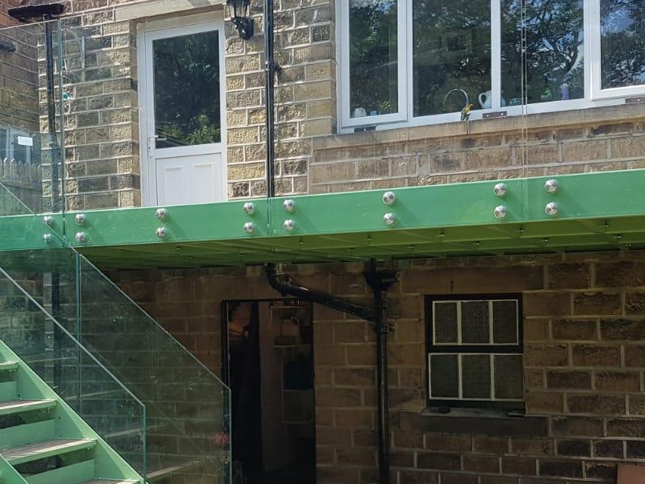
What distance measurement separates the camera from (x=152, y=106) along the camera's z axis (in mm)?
8776

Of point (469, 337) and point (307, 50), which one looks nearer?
point (307, 50)

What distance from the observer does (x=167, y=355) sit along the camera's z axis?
656cm

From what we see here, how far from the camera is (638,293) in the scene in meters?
8.09

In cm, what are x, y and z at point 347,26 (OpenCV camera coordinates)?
(17, -157, 715)

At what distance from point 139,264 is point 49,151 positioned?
70.8 inches

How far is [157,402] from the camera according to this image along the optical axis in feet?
20.7

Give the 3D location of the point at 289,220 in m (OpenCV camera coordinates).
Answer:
(-0.23, -0.14, 6.58)

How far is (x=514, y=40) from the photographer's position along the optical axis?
6398mm

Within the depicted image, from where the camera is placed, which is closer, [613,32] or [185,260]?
[613,32]

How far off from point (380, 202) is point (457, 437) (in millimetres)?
3153

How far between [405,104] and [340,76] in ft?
1.75

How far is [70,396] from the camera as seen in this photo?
259 inches

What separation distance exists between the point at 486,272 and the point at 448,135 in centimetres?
221

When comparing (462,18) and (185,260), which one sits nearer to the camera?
(462,18)

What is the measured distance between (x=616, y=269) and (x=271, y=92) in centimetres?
327

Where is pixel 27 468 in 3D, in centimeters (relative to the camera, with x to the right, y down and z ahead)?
(-188, 144, 584)

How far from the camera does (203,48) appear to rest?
8.97m

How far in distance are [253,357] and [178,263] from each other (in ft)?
9.23

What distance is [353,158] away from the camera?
276 inches

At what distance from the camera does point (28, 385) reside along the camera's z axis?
6587mm
